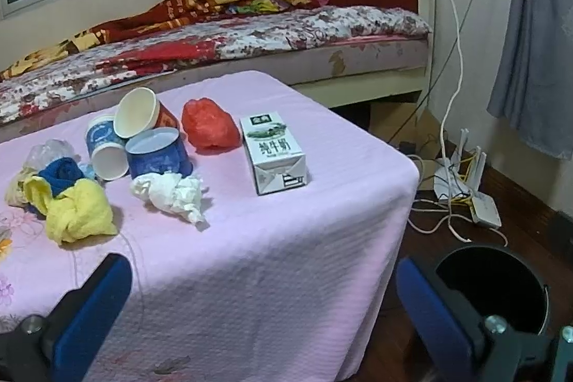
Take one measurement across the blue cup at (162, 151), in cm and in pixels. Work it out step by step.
Real span ≈ 7.1 cm
Endpoints: (126, 153), (186, 151)
Span in the image = √((186 − 126)² + (153 − 151)²) = 60 px
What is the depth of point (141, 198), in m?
0.319
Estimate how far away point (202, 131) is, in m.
0.406
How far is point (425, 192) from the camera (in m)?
0.974
